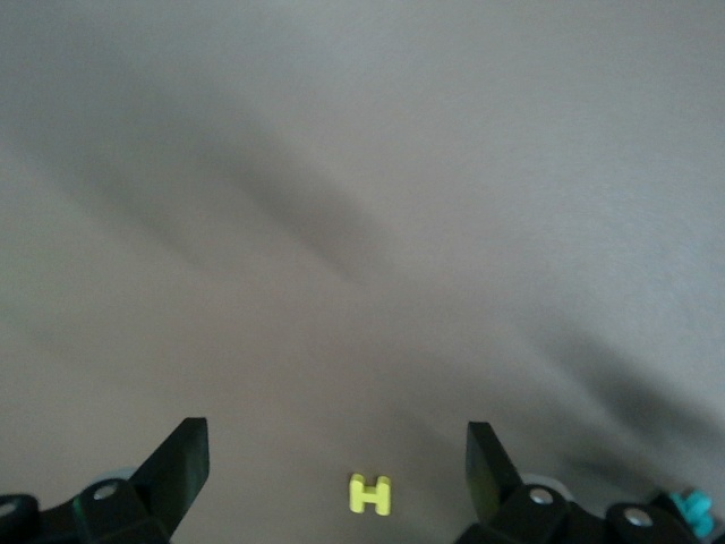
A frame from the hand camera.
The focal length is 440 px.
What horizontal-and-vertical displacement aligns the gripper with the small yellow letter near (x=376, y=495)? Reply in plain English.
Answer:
The gripper is lined up with the small yellow letter near (x=376, y=495) once it moves 1.8 cm to the right and 12.0 cm down.
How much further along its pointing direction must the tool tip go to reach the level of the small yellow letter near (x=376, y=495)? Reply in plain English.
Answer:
Along the tool axis, the small yellow letter near (x=376, y=495) sits beyond the tool tip by 16.1 cm.
